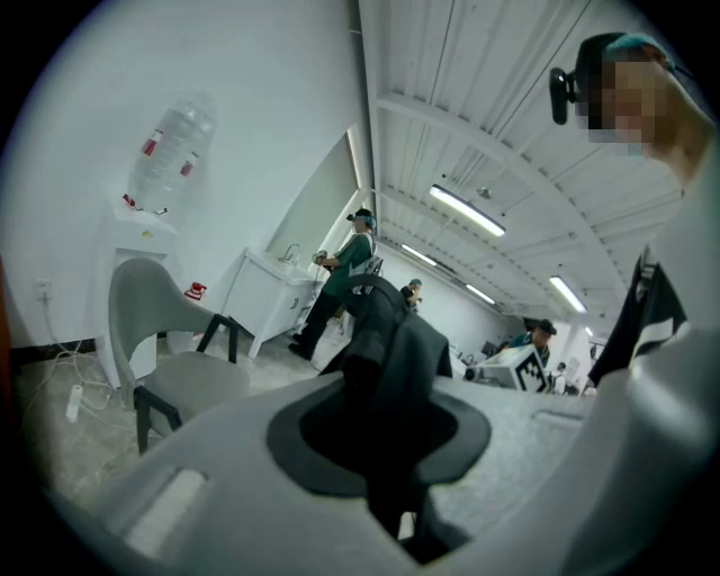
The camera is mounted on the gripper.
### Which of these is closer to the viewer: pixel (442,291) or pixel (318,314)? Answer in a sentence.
Between pixel (442,291) and pixel (318,314), the lens is nearest to pixel (318,314).

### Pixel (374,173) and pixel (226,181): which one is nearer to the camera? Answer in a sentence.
In the comparison between pixel (374,173) and pixel (226,181), the closer to the camera is pixel (226,181).

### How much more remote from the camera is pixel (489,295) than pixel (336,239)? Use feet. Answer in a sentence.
Relative to the camera, pixel (489,295) is deeper than pixel (336,239) by 3.7ft.

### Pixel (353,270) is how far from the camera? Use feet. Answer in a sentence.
Seen from the camera, pixel (353,270) lies at a depth of 6.2ft.

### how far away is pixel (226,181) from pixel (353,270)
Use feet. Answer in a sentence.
As the crow flies, pixel (353,270) to pixel (226,181) is 4.7ft.

